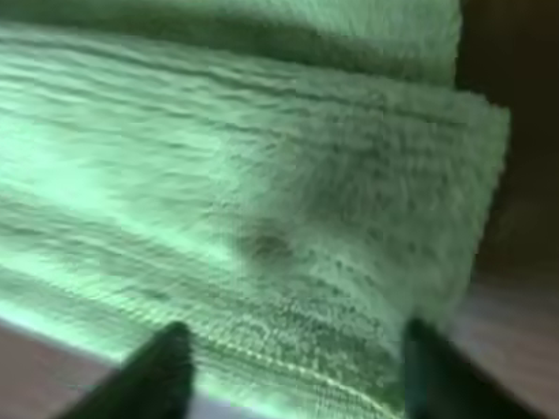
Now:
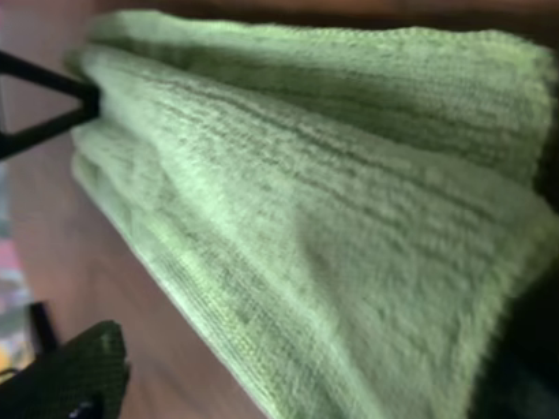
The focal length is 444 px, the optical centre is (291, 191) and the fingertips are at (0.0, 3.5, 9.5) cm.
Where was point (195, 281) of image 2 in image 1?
[52, 283]
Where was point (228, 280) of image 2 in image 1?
[116, 262]
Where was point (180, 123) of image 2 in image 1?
out of view
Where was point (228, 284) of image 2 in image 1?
[118, 266]
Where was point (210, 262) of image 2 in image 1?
[79, 251]
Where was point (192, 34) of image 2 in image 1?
out of view
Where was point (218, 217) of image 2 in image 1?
[86, 196]
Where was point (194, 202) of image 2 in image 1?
[17, 189]
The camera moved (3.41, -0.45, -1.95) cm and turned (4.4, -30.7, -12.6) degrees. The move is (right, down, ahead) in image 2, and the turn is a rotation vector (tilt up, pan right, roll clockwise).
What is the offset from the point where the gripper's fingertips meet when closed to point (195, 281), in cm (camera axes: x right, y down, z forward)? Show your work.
Same point in image 1: (52, 283)
Lens distortion: small
Without the rotation = (52, 283) rotated by (-4.4, 30.7, 12.6) degrees = (291, 281)
Disparity in x = 291 - 195 = 96 px
Pixels from centre = 291 - 291 = 0 px
Depth = (focal length * move right - pixels from centre * move ahead) / disparity = (444 * 3.41 - 0 * (-1.95)) / 96 = (1514.04 - 0) / 96 = 1514.04 / 96 = 15.8 cm
Right of the camera = (x - centre x) * depth / focal length = (195 - 291) * 15.8 / 444 = -3.4 cm
Down from the camera = (y - centre y) * depth / focal length = (281 - 191) * 15.8 / 444 = 3.2 cm
From the fingertips = (right, down, depth) - fingertips = (-3.4, 3.2, 15.8) - (0.0, 3.5, 9.5) = (-3.4, -0.3, 6.3) cm
Between the fingers? no
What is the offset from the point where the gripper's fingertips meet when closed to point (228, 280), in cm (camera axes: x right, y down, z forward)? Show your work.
Same point in image 1: (116, 262)
Lens distortion: small
Without the rotation = (116, 262) rotated by (-4.4, 30.7, 12.6) degrees = (346, 280)
Disparity in x = 346 - 228 = 118 px
Pixels from centre = 346 - 291 = 55 px
Depth = (focal length * move right - pixels from centre * move ahead) / disparity = (444 * 3.41 - 55 * (-1.95)) / 118 = (1514.04 - (-107.25)) / 118 = 1621.29 / 118 = 13.7 cm
Right of the camera = (x - centre x) * depth / focal length = (228 - 291) * 13.7 / 444 = -1.9 cm
Down from the camera = (y - centre y) * depth / focal length = (280 - 191) * 13.7 / 444 = 2.7 cm
From the fingertips = (right, down, depth) - fingertips = (-1.9, 2.7, 13.7) - (0.0, 3.5, 9.5) = (-1.9, -0.8, 4.2) cm
Between the fingers? no
